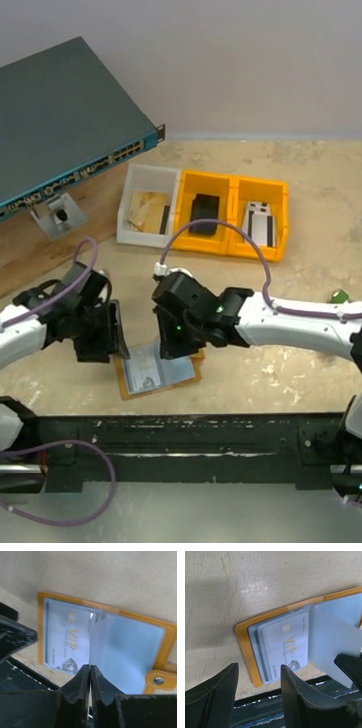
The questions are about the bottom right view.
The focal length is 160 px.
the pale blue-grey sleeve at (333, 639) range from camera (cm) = 17.3
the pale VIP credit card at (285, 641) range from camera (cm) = 17.9
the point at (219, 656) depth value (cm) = 16.9
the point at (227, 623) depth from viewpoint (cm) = 15.1
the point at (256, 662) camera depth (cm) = 18.5
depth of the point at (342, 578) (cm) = 17.5
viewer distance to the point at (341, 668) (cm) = 16.5
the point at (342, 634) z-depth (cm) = 16.3
